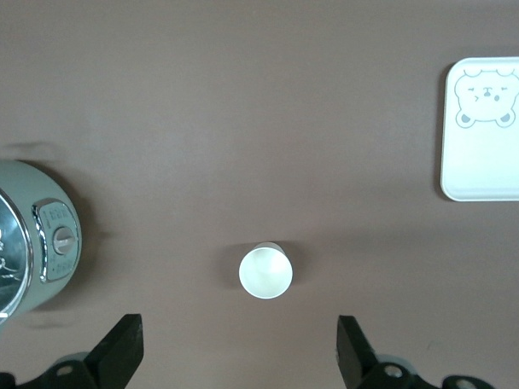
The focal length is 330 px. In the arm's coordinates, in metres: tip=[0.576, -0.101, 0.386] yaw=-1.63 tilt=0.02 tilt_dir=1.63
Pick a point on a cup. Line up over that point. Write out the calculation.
Cup: at (266, 268)
Going straight down, the gripper lands at: (260, 224)
Offset right in the image ≈ 0.011 m
Offset up in the image ≈ -0.052 m
Image right, in the arm's axes = (cos(yaw), sin(yaw)) = (cos(-1.63), sin(-1.63)) = (-0.059, -0.998)
Image up, in the arm's axes = (-sin(yaw), cos(yaw)) = (0.998, -0.059)
Move = offset right · image right + offset up · image up = 0.011 · (-0.059, -0.998) + (-0.052) · (0.998, -0.059) = (-0.053, -0.008) m
Goal = tip + move = (0.576, -0.101) + (-0.053, -0.008) = (0.523, -0.109) m
Distance to move = √((-0.053)² + (-0.008)²) = 0.054 m
Already lined up (within 0.02 m)? 0.054 ≥ 0.02, so no
